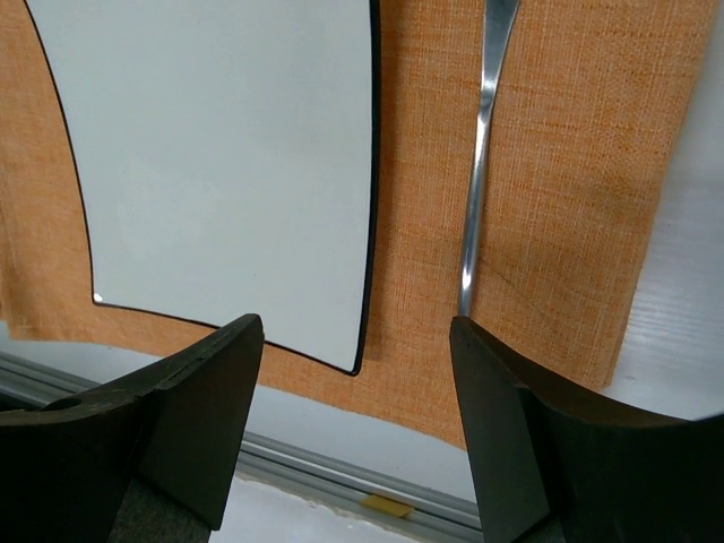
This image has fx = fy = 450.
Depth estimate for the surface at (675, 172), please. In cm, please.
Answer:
Close to 19.0 cm.
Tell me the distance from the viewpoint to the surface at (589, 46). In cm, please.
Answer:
17.6 cm from the camera.
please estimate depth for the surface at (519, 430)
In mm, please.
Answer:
That's 79 mm.
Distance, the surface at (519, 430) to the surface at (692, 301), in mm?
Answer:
Roughly 178 mm.
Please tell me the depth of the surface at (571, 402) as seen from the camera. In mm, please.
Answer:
Its depth is about 76 mm.
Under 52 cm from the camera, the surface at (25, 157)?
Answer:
Yes
